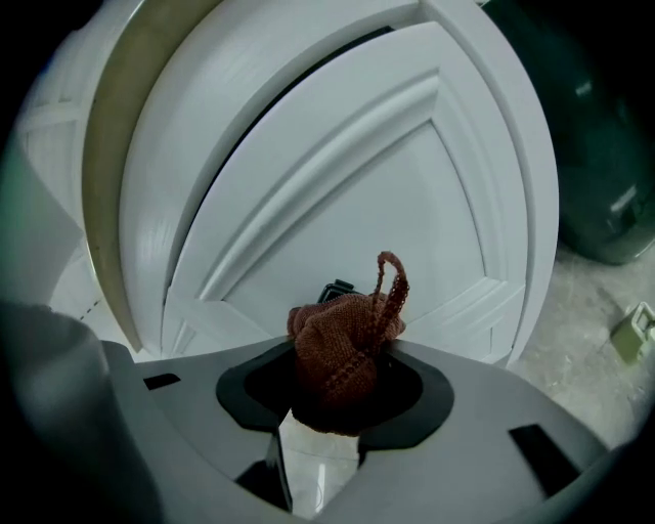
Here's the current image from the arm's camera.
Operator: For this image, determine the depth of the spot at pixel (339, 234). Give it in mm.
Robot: I'd estimate 86 mm.
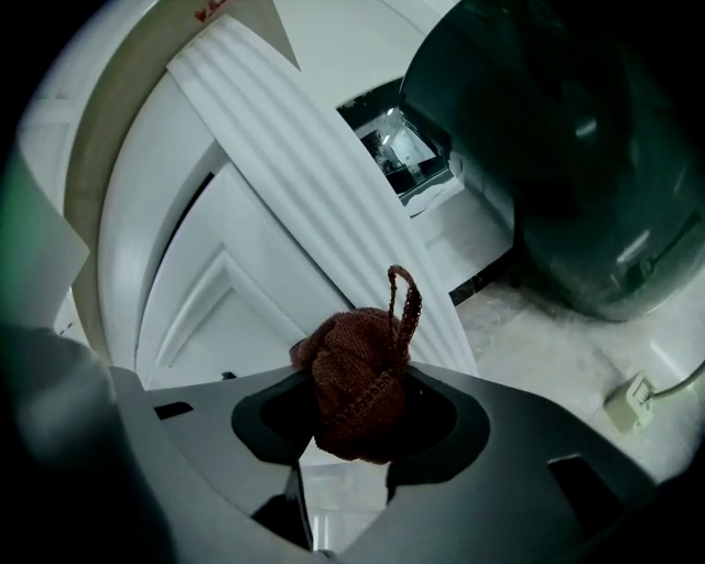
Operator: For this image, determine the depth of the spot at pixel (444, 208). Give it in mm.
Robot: I'd estimate 502 mm.
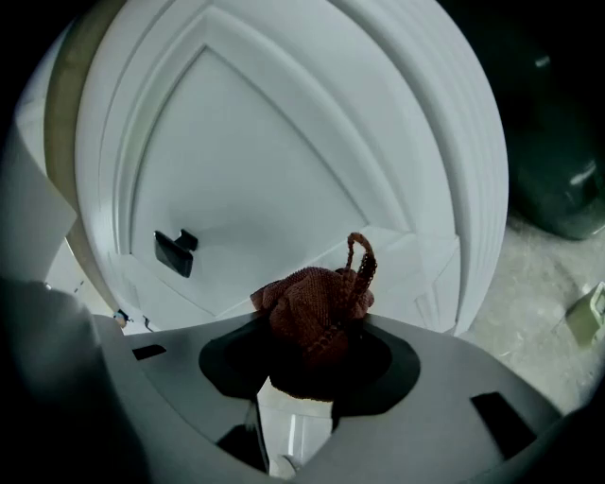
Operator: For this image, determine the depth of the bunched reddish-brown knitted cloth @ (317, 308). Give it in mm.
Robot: I'd estimate 80 mm.
